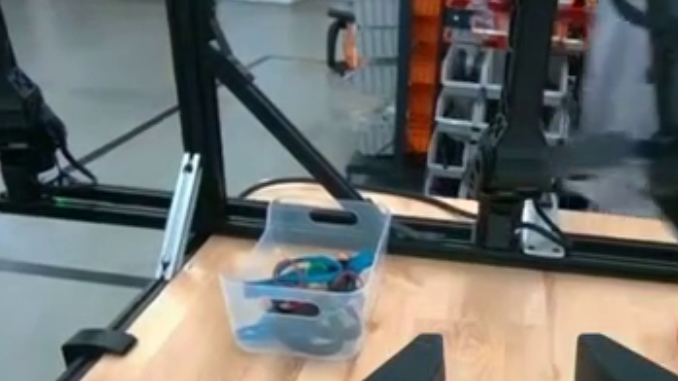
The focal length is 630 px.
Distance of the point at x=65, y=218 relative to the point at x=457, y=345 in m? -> 0.55 m
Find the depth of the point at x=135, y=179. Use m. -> 3.12 m
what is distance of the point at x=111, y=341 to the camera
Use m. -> 0.62 m
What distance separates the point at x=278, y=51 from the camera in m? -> 5.11 m
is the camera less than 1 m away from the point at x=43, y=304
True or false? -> False
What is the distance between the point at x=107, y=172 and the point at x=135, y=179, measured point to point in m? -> 0.17 m
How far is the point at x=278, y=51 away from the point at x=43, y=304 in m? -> 3.28 m
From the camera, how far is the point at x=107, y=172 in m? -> 3.21 m
